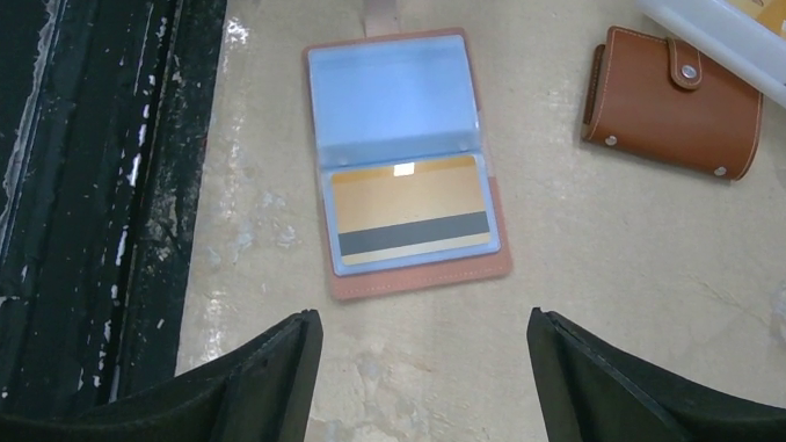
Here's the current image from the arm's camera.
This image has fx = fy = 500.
In reality, the yellow credit card near column 410, row 209 is 5.4 centimeters wide.
Lengthwise, the yellow credit card near column 410, row 209 comes in at around 8.8 centimeters.
Measured point to point, the yellow credit card near column 410, row 209 and the brown leather case near column 674, row 110 are 17.4 centimeters apart.
The yellow credit card near column 410, row 209 appears at a camera distance of 29.0 centimeters.
